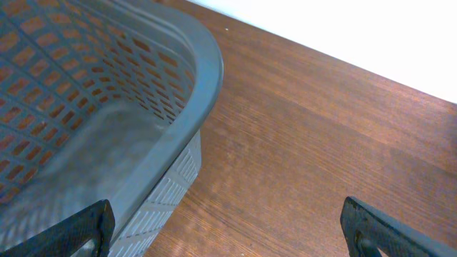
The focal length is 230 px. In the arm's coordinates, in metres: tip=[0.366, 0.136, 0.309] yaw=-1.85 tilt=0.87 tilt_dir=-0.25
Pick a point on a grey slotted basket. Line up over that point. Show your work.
Grey slotted basket: at (111, 68)
Going straight down, the gripper lands at: (234, 226)
Gap right in the image ≈ -0.190 m
Gap up in the image ≈ 0.224 m
Image right, in the arm's axes = (cos(yaw), sin(yaw)) = (cos(-1.85), sin(-1.85)) = (-0.276, -0.961)
Image up, in the arm's axes = (-sin(yaw), cos(yaw)) = (0.961, -0.276)
Move = gap right × image right + gap up × image up = -0.190 × (-0.276, -0.961) + 0.224 × (0.961, -0.276) = (0.268, 0.121) m
New position = tip + move = (0.366, 0.136) + (0.268, 0.121) = (0.634, 0.257) m
Distance to move = √(0.268² + 0.121²) = 0.294 m
Lined up already (within 0.02 m)? 0.294 ≥ 0.02, so no
